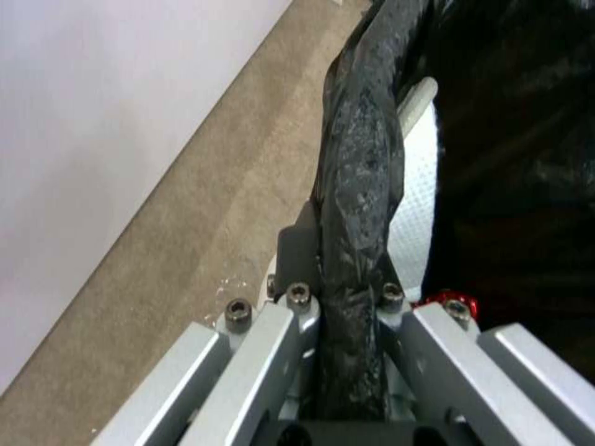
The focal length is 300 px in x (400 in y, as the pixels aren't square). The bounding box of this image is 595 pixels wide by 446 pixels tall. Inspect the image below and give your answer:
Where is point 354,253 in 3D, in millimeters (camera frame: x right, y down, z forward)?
(18, 7, 95)

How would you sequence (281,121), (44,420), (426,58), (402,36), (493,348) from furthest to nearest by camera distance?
(281,121)
(44,420)
(426,58)
(402,36)
(493,348)

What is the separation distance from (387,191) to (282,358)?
54 millimetres

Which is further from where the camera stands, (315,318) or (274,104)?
(274,104)

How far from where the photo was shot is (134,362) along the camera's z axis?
1.563ft

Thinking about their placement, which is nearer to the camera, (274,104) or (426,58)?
(426,58)

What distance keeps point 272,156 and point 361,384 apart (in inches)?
26.35

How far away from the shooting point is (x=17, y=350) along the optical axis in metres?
0.414

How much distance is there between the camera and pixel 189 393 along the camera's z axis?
0.072 metres

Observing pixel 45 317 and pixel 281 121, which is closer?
pixel 45 317

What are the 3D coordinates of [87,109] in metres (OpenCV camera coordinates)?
(-0.262, -0.106, 0.377)

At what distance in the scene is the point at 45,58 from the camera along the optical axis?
304 millimetres

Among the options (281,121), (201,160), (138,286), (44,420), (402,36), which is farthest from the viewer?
(281,121)

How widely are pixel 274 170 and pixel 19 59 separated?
0.481m

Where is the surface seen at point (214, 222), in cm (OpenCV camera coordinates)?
(-16.8, 0.0, 61.7)

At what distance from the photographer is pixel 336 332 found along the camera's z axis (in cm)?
9.1

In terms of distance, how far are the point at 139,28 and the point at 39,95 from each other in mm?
147

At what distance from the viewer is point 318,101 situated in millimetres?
860

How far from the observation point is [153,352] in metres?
0.489

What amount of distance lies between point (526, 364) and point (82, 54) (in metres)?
0.436

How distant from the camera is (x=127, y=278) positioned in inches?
20.74

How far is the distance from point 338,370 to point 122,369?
49.5 centimetres

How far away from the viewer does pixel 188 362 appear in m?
0.075
